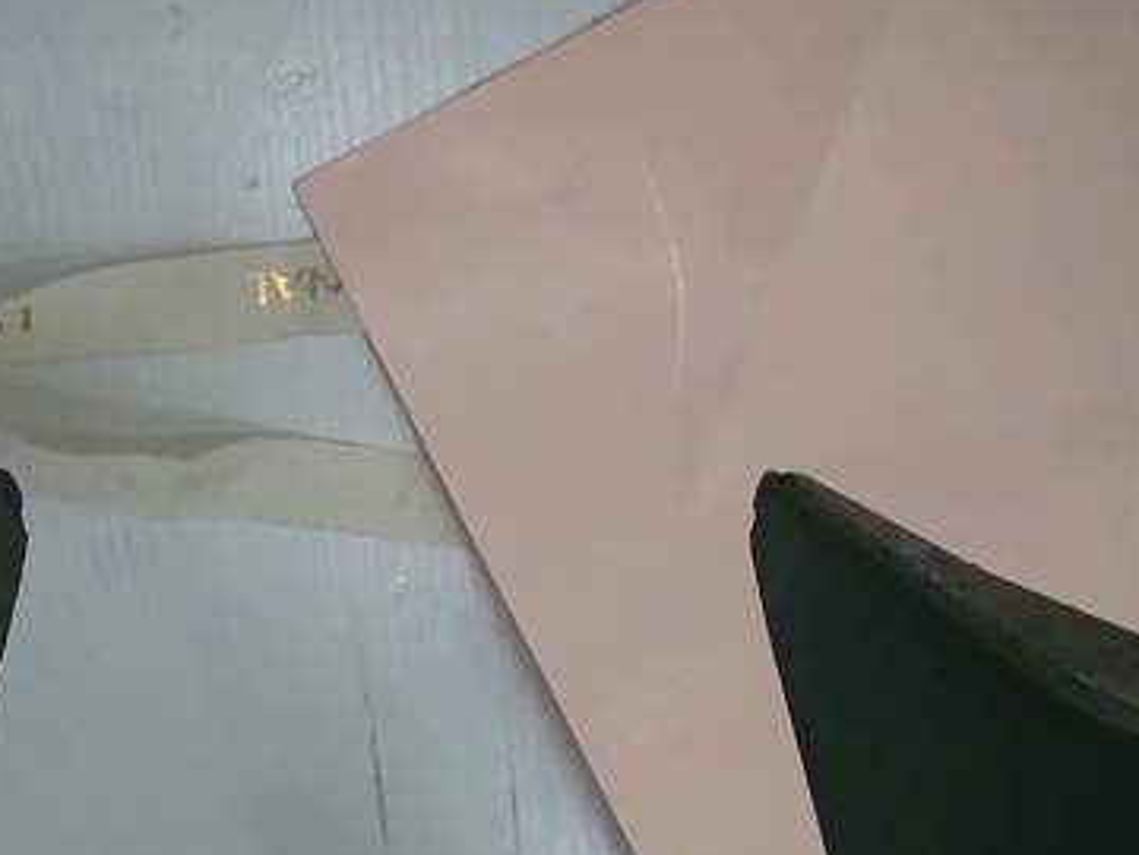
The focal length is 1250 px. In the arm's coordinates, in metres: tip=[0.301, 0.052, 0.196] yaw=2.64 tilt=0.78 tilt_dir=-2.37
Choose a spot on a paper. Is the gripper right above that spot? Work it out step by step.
Paper: pixel (953, 210)
Where the gripper would land: (200, 325)
Error right in the image ≈ 0.223 m
Error up in the image ≈ 0.026 m
Image right, in the arm's axes = (cos(yaw), sin(yaw)) = (cos(2.64), sin(2.64)) = (-0.877, 0.481)
Image up, in the arm's axes = (-sin(yaw), cos(yaw)) = (-0.481, -0.877)
Move = error right × image right + error up × image up = 0.223 × (-0.877, 0.481) + 0.026 × (-0.481, -0.877) = (-0.208, 0.084) m
New position = tip + move = (0.301, 0.052) + (-0.208, 0.084) = (0.093, 0.136) m
Distance to move = √((-0.208)² + 0.084²) = 0.224 m
Lined up (within 0.02 m)? 0.224 ≥ 0.02, so no
